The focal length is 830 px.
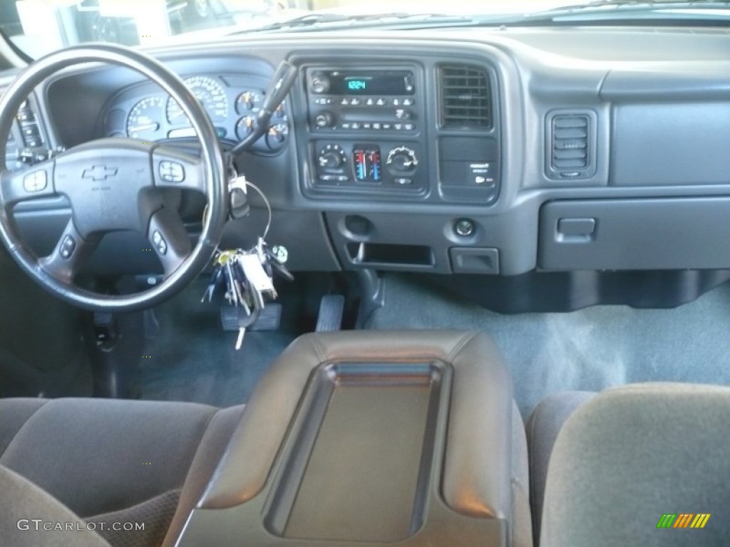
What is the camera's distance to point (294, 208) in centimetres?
182

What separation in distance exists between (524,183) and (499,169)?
0.07 metres

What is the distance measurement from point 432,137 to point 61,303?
104 cm

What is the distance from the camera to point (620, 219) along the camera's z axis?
174cm

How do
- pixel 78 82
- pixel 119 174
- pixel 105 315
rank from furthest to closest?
pixel 105 315, pixel 78 82, pixel 119 174

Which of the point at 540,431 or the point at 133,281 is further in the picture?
the point at 133,281

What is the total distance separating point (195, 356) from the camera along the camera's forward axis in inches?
91.4

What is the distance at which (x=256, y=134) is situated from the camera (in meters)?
1.61

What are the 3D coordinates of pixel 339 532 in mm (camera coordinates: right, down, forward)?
(-30, 309, 991)

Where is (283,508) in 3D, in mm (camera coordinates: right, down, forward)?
(-101, 293, 1033)

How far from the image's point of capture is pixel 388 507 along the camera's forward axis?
3.38 feet

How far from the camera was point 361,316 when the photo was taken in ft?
7.35

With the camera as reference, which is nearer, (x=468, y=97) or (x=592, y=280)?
(x=468, y=97)

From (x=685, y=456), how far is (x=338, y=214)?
124 cm

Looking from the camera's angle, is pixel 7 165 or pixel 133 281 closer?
pixel 7 165

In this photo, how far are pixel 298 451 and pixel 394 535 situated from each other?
0.21 m

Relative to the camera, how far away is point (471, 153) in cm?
165

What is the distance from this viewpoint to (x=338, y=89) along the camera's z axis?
1.67 m

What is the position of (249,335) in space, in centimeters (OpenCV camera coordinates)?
(-32, 17, 231)

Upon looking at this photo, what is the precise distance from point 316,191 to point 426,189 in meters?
0.24

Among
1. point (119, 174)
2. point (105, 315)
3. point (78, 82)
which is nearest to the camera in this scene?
point (119, 174)

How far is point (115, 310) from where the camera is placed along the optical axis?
1519 millimetres

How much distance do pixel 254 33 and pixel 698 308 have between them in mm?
1294
